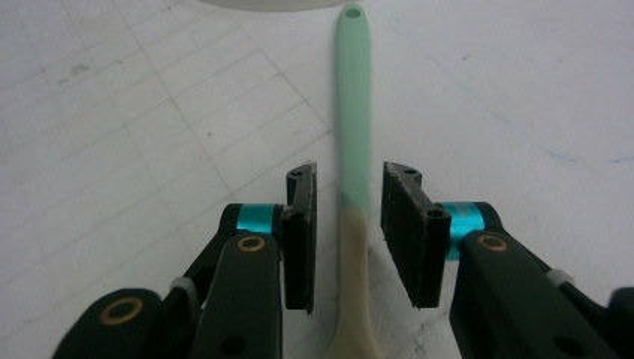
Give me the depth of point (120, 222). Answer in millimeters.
Approximately 124 mm
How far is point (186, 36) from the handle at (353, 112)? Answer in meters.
Approximately 0.098 m
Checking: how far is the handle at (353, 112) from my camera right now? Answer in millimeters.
Approximately 129 mm
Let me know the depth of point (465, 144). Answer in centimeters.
Approximately 12.5 cm
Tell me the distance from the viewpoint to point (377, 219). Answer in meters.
Approximately 0.116 m
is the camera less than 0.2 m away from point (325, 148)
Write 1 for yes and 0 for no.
1
